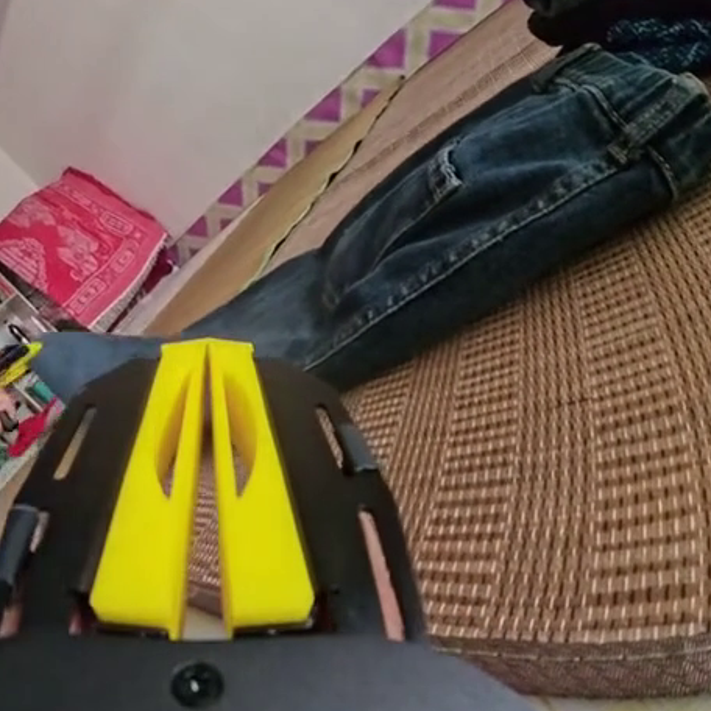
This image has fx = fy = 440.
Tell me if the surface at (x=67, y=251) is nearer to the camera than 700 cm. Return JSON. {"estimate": true}
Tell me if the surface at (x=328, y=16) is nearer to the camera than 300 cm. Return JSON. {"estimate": true}
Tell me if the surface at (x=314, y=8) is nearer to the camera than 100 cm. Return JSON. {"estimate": false}
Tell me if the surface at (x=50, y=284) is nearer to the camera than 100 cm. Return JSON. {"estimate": false}
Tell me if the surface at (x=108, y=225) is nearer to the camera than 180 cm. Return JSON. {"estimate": false}
